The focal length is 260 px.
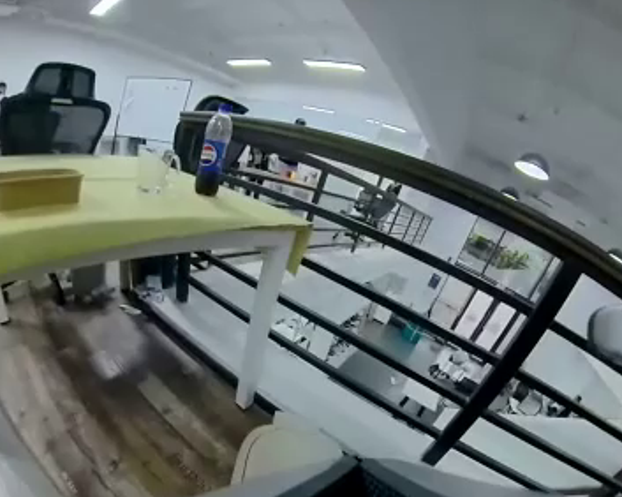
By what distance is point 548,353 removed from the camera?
3792 millimetres

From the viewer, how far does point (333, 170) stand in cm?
231.6

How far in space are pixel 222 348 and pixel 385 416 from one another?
0.78 m

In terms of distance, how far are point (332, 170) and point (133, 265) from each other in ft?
5.33

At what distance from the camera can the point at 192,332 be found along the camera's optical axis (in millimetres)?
1167

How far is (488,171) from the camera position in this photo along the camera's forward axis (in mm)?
5172

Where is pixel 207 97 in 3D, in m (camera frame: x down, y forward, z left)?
(-0.844, 1.444, 0.570)

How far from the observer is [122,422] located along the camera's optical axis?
71.9cm

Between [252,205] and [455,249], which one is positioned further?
[455,249]

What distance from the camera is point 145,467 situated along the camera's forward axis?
0.59m

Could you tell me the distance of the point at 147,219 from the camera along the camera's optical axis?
0.41m

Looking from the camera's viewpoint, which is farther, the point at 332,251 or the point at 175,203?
the point at 332,251

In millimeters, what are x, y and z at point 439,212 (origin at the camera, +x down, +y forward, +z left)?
(-905, 5617, -2779)

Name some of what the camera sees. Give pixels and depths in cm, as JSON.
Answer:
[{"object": "bin", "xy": [279, 448], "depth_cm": 42.6}]

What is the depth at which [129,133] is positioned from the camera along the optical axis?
366.1 cm

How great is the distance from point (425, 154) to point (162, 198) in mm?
5032

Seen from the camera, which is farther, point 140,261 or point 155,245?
point 140,261

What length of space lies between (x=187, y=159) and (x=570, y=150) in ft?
16.11
